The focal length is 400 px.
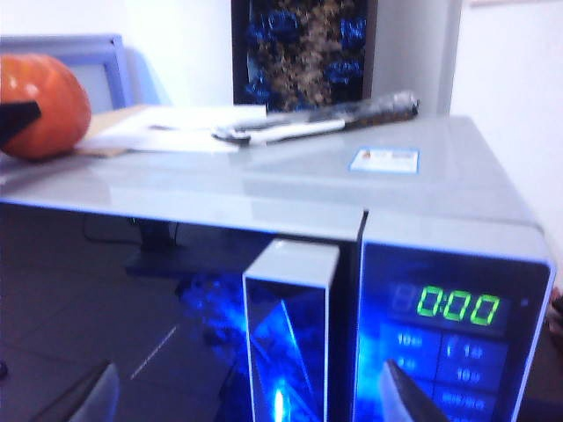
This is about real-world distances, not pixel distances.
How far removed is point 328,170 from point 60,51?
1.960 feet

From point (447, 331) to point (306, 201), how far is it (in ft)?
0.307

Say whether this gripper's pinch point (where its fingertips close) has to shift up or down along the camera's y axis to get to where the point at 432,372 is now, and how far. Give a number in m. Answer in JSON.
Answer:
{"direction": "down", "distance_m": 0.042}

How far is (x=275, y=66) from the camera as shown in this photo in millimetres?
642

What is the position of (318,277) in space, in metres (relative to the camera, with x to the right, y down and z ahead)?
(0.013, 0.027, 0.162)

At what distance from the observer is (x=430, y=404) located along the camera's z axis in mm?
83

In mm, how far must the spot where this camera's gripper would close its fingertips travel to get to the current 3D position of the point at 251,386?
105

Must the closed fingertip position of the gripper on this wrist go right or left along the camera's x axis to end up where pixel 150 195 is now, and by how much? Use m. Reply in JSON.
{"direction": "left", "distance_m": 0.070}

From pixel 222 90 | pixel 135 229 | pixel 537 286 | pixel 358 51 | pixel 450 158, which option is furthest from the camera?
pixel 222 90

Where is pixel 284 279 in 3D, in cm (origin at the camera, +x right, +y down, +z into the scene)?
(-0.1, 2.8, 16.1)

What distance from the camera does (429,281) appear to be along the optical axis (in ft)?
0.588

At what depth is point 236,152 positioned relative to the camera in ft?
1.045

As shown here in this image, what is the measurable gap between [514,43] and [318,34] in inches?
10.81

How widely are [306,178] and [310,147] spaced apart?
8.0 cm

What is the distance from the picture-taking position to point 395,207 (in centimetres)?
21.0

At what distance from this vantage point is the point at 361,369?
0.206 meters

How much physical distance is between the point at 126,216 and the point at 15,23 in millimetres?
916

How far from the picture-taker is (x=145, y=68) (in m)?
0.827

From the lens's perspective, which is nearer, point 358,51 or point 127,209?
point 127,209

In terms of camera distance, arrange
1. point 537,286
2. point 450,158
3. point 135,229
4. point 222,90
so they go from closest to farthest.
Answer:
1. point 537,286
2. point 135,229
3. point 450,158
4. point 222,90

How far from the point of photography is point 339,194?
0.227 meters

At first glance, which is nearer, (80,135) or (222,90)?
(80,135)

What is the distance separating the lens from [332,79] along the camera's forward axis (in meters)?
0.610

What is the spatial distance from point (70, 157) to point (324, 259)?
0.784 feet

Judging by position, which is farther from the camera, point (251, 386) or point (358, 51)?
point (358, 51)

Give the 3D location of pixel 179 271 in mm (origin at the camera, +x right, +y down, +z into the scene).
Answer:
(-58, 33, 217)

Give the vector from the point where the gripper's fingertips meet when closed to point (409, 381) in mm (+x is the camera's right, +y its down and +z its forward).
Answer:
(36, 1, -7)
